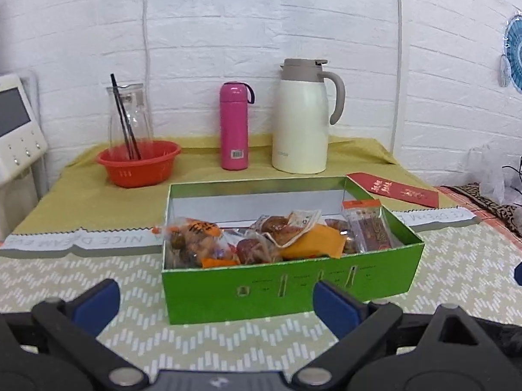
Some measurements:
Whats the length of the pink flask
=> 20 cm
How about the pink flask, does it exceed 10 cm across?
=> no
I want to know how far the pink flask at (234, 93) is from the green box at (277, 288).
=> 50 cm
